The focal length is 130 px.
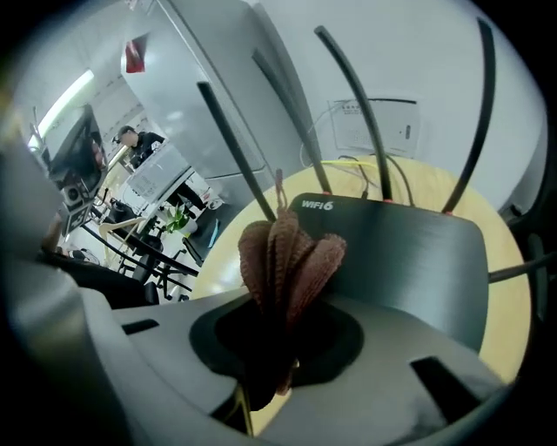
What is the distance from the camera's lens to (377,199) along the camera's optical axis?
0.18 metres

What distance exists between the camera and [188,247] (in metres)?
0.72

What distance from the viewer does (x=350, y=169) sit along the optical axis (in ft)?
0.78

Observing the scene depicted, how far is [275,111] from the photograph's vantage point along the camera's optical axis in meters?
0.47

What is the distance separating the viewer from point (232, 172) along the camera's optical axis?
0.54 meters

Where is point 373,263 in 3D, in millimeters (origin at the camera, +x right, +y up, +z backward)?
(87, -39, -102)

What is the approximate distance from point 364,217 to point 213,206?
92.2 centimetres

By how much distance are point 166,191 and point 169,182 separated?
66 millimetres

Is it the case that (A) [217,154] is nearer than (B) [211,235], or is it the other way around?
(A) [217,154]

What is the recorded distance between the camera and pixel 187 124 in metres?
0.39

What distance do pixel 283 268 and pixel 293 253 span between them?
12 millimetres

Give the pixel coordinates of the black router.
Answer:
(409, 253)

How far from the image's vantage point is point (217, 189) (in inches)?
30.07

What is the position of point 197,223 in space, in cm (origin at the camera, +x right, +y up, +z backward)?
(-56.5, -1.9, -82.9)

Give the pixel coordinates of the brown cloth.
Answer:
[286,257]

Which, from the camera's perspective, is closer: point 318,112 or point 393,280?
point 393,280

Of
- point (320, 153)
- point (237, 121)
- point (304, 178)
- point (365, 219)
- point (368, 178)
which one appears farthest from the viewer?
point (320, 153)

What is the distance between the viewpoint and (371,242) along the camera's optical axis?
0.11 metres
